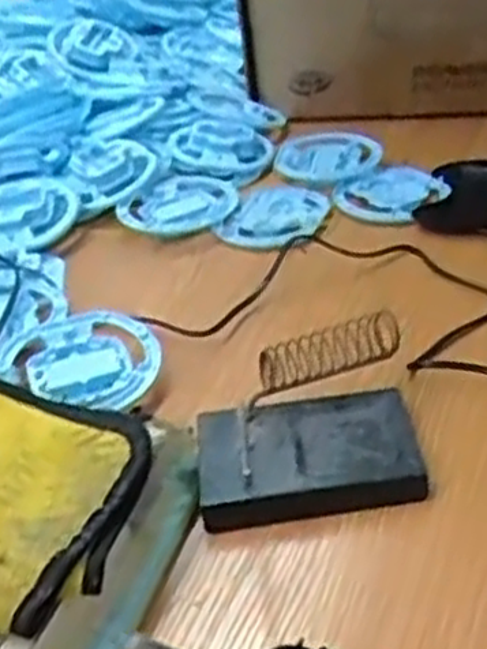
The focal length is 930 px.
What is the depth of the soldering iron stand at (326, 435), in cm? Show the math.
Opposite edges: (197, 463), (412, 419)
Real size ≈ 13.1 cm
Apparent size = √((412 − 197)² + (463 − 419)²) = 219 px
Distance = focal length × real size / apparent size = 930 × 13.1 / 219 = 55.6 cm
